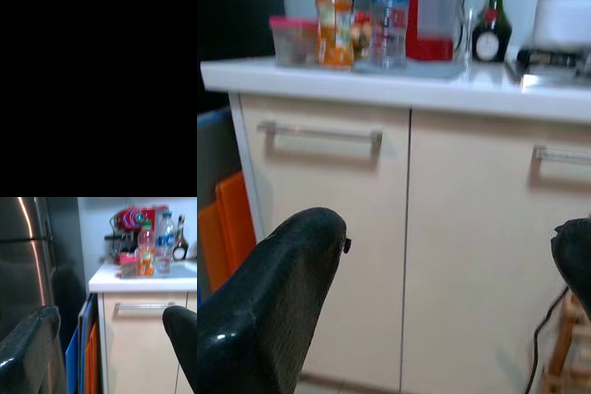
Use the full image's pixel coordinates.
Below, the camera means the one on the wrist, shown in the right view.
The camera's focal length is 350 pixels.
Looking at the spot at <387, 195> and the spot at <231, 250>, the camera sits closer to the spot at <387, 195>.
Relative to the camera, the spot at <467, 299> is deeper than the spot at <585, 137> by 0.180 m.
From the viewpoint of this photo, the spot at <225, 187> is 0.640 m away.
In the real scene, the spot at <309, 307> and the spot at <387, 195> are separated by 0.506 m, point to point.
